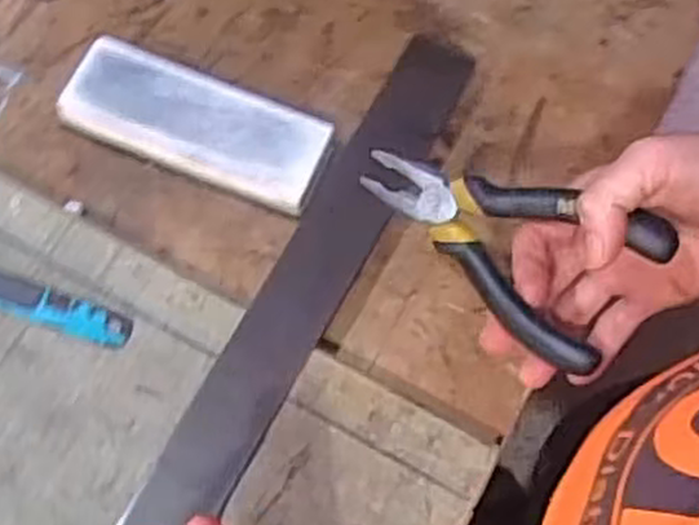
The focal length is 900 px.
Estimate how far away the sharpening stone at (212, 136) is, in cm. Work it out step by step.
Edges: (71, 74), (318, 171)
True span ≈ 18.0 cm
Span in the image = √((318 − 71)² + (171 − 74)²) = 265 px
Depth = focal length × true span / span in the image = 900 × 18.0 / 265 = 61.1 cm
